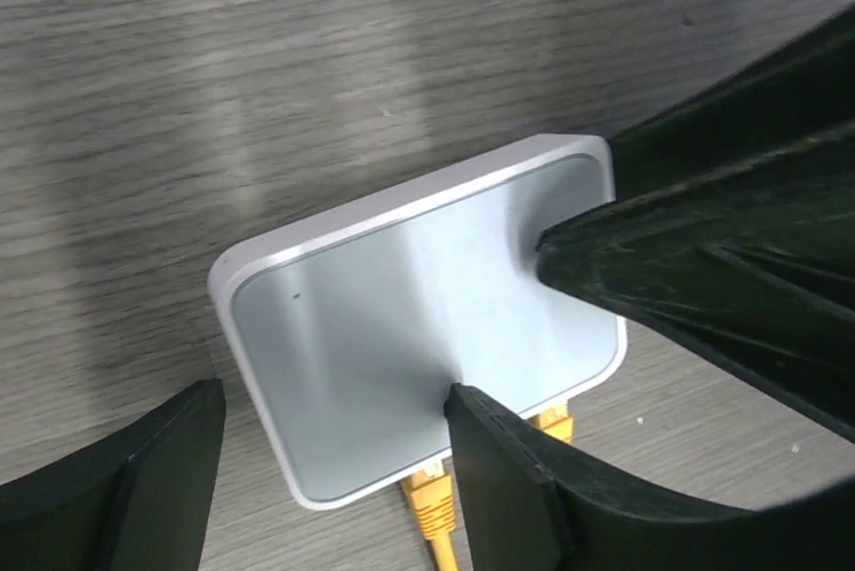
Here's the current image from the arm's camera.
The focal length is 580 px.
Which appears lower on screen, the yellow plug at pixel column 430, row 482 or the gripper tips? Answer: The yellow plug at pixel column 430, row 482.
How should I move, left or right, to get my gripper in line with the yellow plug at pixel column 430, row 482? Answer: Right.
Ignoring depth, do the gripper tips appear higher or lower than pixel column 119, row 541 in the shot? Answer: Higher.
